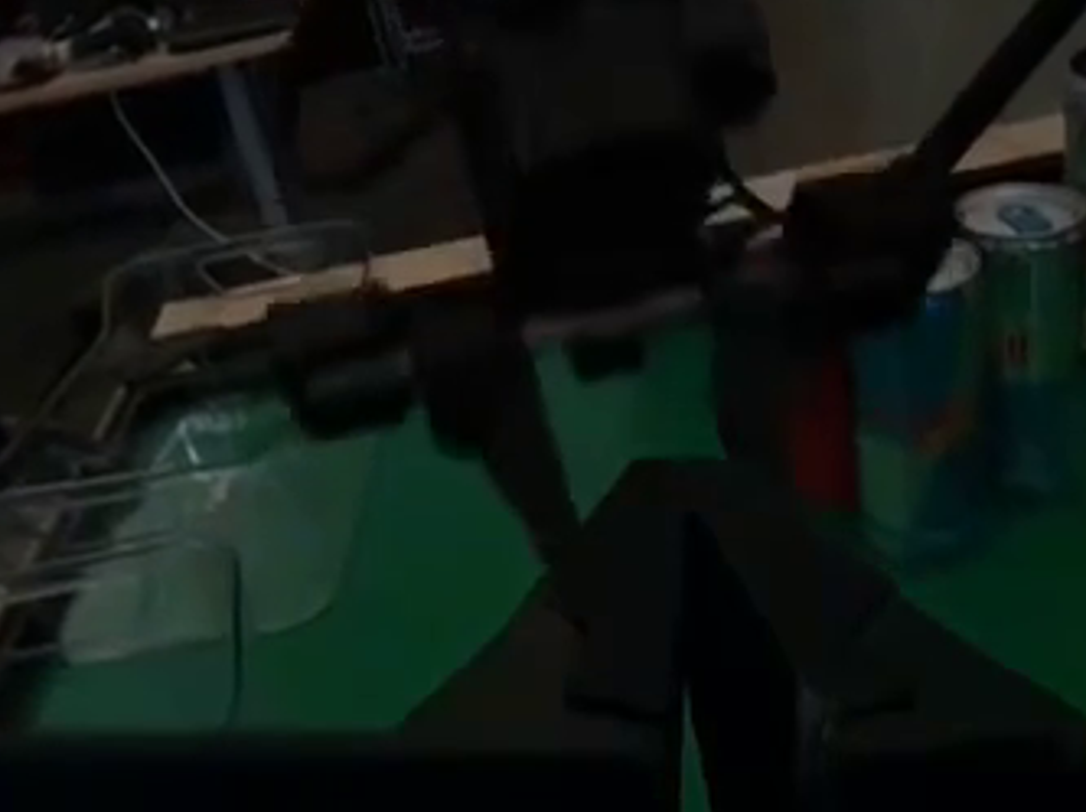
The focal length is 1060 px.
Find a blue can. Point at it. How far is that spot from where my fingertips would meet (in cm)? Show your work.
Where the fingertips would meet: pixel (666, 511), depth ≈ 11.0 cm
Blue can: pixel (921, 363), depth ≈ 40.5 cm
Forward = object depth − fingertip depth = 40.5 − 11.0 = 29.5 cm
Right of the fingertips ≈ 12.5 cm
Down from the fingertips ≈ -0.5 cm
Straight-line distance = √(forward² + right² + down²) = √(29.5² + 12.5² + (-0.5)²) = 32.0 cm
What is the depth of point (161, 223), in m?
2.99
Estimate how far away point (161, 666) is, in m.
0.49
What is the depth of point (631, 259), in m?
0.28
